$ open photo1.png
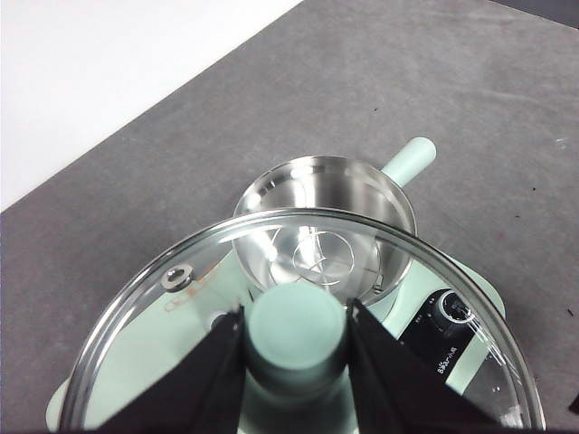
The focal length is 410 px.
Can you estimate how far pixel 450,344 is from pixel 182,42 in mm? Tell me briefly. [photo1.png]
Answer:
About 561 millimetres.
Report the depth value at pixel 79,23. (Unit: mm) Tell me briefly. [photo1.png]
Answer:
I'd estimate 501 millimetres.
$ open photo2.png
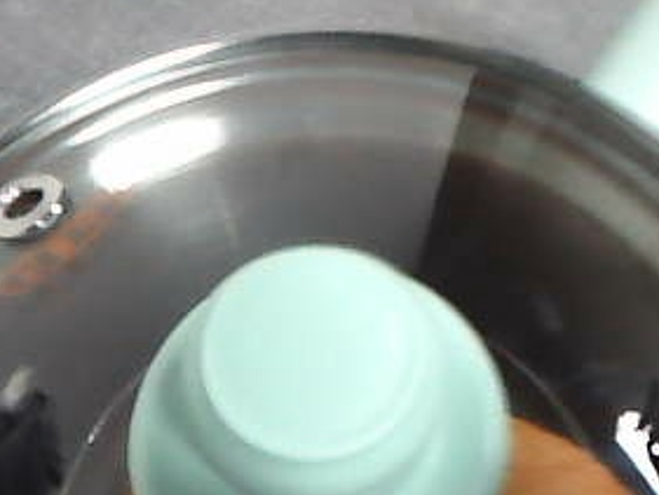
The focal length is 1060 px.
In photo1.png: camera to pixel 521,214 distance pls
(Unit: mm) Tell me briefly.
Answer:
About 507 millimetres.
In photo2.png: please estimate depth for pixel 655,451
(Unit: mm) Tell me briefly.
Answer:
121 millimetres, roughly.
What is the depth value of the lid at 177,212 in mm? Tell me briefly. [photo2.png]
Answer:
I'd say 188 millimetres.
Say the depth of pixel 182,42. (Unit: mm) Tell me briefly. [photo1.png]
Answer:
Its depth is about 635 millimetres.
